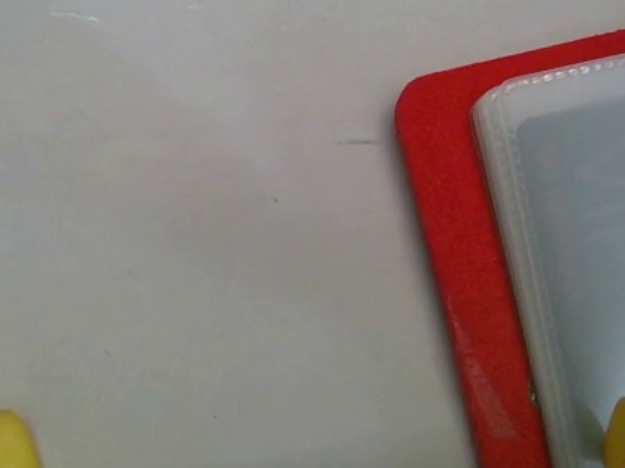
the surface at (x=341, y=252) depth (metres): 0.099
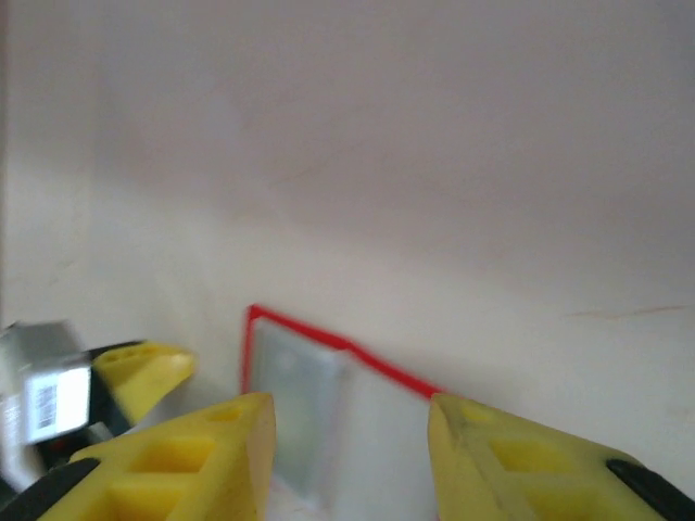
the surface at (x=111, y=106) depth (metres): 0.359
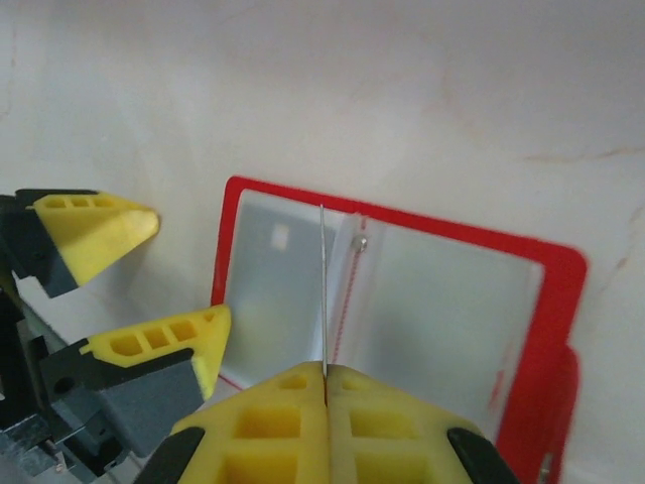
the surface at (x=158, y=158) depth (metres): 0.241
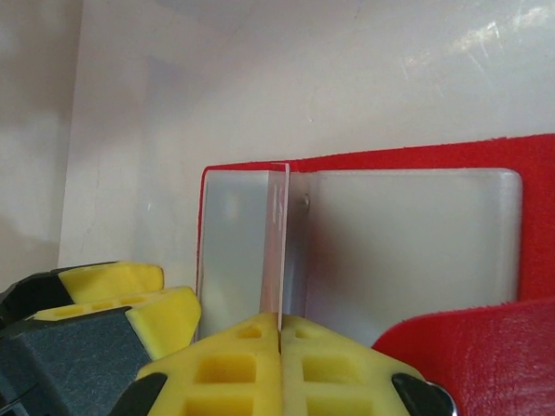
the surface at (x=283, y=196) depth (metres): 0.131
